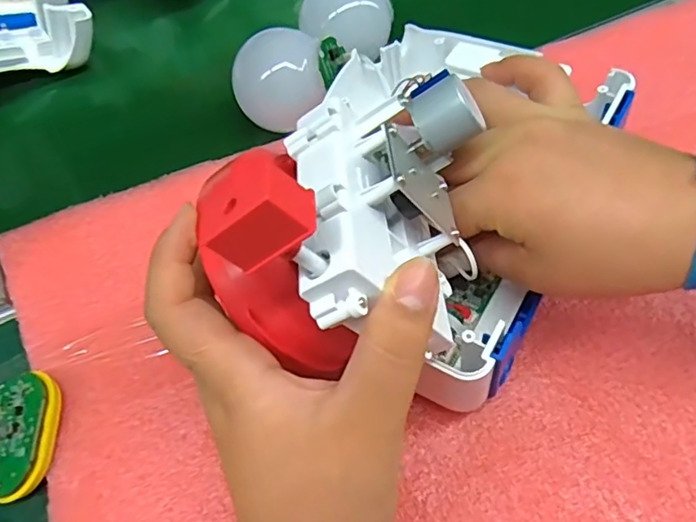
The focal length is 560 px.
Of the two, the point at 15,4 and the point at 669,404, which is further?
the point at 15,4

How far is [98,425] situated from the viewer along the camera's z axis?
25.2 centimetres

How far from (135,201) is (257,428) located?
193 mm

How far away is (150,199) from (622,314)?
0.26m

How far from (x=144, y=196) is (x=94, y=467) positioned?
0.15m

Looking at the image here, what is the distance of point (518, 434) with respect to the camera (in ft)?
0.80

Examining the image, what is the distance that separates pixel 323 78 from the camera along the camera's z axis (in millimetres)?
316

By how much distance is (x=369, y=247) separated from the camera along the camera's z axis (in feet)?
0.56

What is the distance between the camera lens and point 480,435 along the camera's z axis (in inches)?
9.56

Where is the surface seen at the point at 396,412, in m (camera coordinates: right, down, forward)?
(0.014, 0.044, 0.162)

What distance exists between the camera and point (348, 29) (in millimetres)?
360

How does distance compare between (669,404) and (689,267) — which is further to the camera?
(669,404)

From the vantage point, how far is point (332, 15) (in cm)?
35.8

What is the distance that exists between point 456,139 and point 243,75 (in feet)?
0.59

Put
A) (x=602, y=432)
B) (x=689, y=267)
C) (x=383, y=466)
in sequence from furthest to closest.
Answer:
(x=602, y=432), (x=689, y=267), (x=383, y=466)

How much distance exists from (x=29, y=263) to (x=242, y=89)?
15.3 cm

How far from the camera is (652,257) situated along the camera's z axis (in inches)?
7.54

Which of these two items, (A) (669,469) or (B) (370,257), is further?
(A) (669,469)

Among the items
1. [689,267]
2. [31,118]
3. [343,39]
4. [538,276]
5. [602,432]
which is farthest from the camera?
[31,118]

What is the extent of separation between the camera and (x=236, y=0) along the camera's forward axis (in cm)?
47.4

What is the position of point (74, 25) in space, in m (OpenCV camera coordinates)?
(-0.186, -0.160, 0.382)

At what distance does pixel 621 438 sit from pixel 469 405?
6.8cm

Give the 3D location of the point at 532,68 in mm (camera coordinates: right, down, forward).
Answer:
(79, -83, 241)
